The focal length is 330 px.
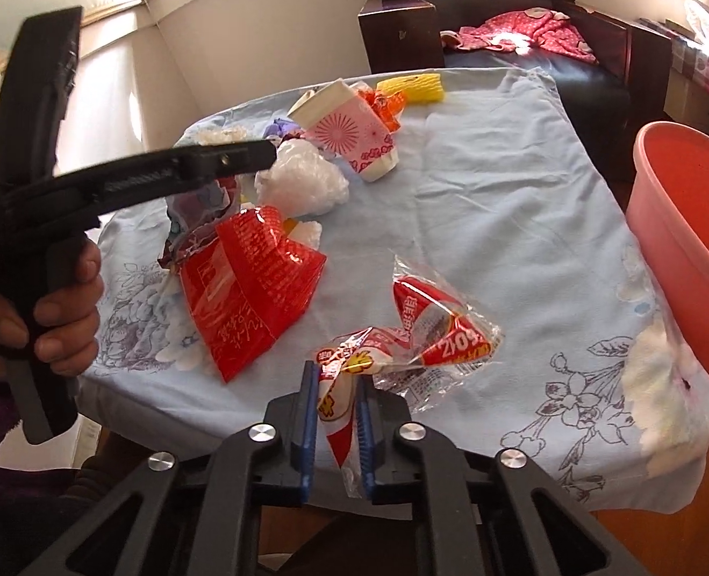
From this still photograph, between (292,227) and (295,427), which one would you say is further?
(292,227)

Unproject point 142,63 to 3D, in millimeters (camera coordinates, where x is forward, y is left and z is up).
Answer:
(962, 902, 978)

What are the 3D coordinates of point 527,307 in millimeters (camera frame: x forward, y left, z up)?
(159, -92, -10)

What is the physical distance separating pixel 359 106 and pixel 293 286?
0.493ft

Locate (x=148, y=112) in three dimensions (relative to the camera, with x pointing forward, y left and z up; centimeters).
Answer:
(106.7, 86.8, 75.2)

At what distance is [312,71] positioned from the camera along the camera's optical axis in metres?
1.280

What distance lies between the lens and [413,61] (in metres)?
0.639

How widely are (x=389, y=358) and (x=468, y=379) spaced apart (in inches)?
2.03

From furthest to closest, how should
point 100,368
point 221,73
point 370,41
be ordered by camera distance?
1. point 221,73
2. point 370,41
3. point 100,368

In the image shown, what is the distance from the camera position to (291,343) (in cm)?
18.0

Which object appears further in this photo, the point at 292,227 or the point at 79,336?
the point at 292,227

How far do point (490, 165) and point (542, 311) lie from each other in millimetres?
137

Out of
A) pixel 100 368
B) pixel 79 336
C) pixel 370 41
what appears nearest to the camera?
pixel 79 336

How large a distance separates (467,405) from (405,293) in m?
0.059

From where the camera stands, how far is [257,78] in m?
1.301

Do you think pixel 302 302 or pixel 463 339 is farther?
pixel 302 302

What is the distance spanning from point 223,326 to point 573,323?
190 millimetres

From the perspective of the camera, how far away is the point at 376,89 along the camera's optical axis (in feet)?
1.181

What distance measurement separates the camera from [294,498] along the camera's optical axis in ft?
0.215

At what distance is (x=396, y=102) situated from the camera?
0.962 feet

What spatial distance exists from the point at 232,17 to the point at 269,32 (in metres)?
0.190

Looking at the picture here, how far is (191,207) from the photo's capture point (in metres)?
0.230

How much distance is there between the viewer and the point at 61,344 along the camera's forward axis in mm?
113
